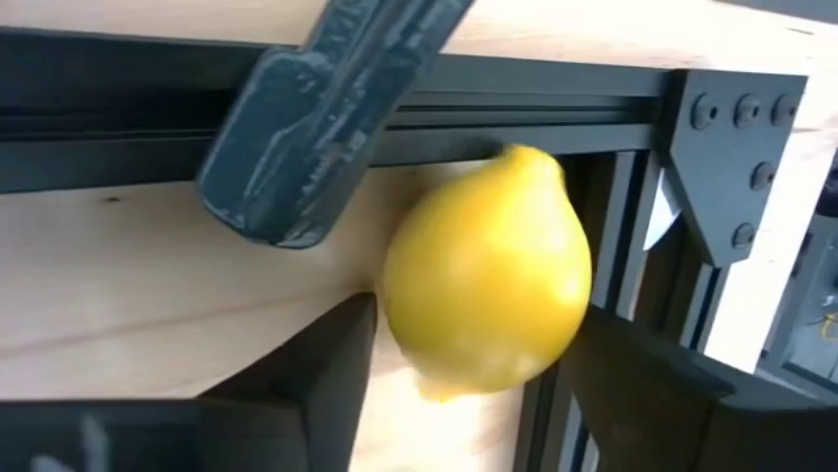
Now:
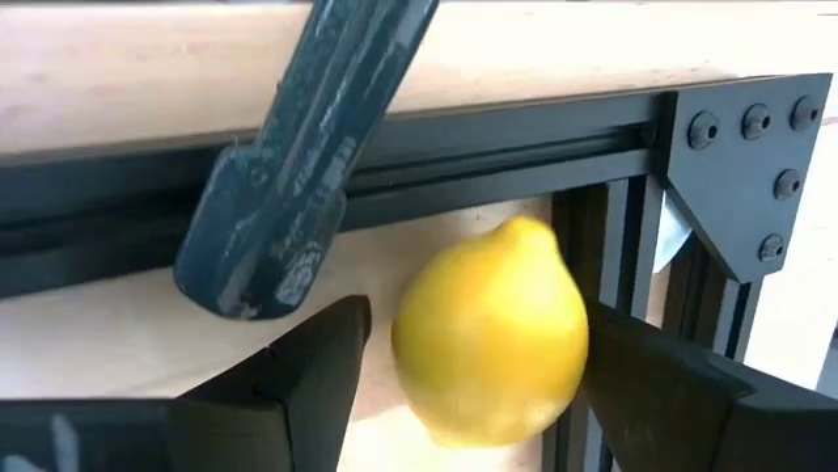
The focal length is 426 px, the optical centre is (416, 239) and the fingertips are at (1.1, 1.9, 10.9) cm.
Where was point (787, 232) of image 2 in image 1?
[756, 223]
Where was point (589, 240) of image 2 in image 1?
[592, 210]
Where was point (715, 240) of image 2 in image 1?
[700, 222]
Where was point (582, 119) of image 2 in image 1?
[598, 85]
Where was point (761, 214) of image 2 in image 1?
[739, 202]
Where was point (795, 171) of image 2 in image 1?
[770, 164]
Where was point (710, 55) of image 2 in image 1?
[705, 49]
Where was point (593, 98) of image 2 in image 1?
[611, 66]
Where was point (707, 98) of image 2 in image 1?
[710, 81]
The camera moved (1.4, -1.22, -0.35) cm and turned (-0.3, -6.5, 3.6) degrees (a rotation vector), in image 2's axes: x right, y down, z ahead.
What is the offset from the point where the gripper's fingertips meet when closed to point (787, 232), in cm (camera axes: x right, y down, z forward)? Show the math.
Same point in image 1: (756, 223)
Lens distortion: small
Corrected for the turn = (756, 223) rotated by (0.3, 6.5, -3.6) degrees = (842, 194)
Shift in x = 842 − 787 = 55 px
Pixels from centre = 842 − 416 = 426 px
Depth = (focal length × move right − pixels from centre × move ahead) / shift = (426 × 1.4 − 426 × (-0.35)) / 55 = (596.4 − (-149.1)) / 55 = 745.5 / 55 = 13.6 cm
Right of the camera = (x − centre x) × depth / focal length = (787 − 416) × 13.6 / 426 = 11.8 cm
Down from the camera = (y − centre y) × depth / focal length = (232 − 239) × 13.6 / 426 = -0.2 cm
From the fingertips = (right, down, depth) − fingertips = (11.8, -0.2, 13.6) − (1.1, 1.9, 10.9) = (10.7, -2.1, 2.7) cm
Between the fingers? no
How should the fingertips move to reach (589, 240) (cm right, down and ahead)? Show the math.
Same point in image 1: (592, 210)
Lens distortion: small
Corrected for the turn = (592, 210) rotated by (0.3, 6.5, -3.6) degrees = (649, 193)
Shift in x = 649 − 589 = 60 px
Pixels from centre = 649 − 416 = 233 px
Depth = (focal length × move right − pixels from centre × move ahead) / shift = (426 × 1.4 − 233 × (-0.35)) / 60 = (596.4 − (-81.55)) / 60 = 677.95 / 60 = 11.3 cm
Right of the camera = (x − centre x) × depth / focal length = (589 − 416) × 11.3 / 426 = 4.6 cm
Down from the camera = (y − centre y) × depth / focal length = (240 − 239) × 11.3 / 426 = 0.0 cm
From the fingertips = (right, down, depth) − fingertips = (4.6, 0.0, 11.3) − (1.1, 1.9, 10.9) = (3.5, -1.9, 0.4) cm
Between the fingers? maybe
